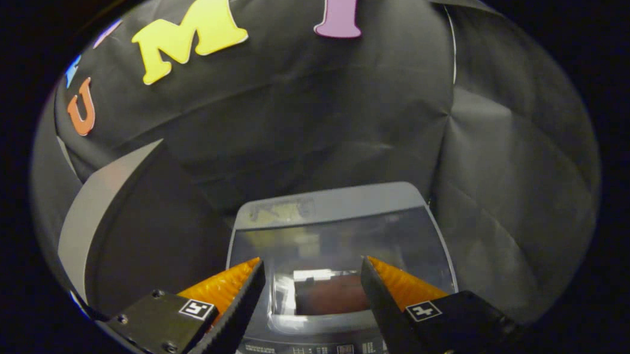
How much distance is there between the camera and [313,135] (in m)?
0.694

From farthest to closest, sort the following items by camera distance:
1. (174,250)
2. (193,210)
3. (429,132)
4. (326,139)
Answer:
(326,139), (429,132), (193,210), (174,250)

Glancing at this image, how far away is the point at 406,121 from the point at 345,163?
0.326m

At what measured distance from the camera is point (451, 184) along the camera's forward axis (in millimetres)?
557

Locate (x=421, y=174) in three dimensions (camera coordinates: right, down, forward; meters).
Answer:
(0.423, -0.016, 0.686)

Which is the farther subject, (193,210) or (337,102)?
(337,102)

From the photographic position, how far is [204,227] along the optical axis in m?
0.286

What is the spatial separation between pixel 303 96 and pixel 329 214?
1.473 ft

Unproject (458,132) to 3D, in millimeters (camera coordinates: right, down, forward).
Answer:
(456, -174, 475)

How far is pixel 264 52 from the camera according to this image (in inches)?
16.16

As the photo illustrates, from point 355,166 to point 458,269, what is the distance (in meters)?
0.679

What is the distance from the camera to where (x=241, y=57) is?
1.323ft

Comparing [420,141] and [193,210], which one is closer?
[193,210]

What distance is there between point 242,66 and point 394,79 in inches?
18.33

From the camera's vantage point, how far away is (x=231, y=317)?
0.061m

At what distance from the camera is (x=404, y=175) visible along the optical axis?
731 millimetres

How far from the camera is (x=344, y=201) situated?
1.029ft
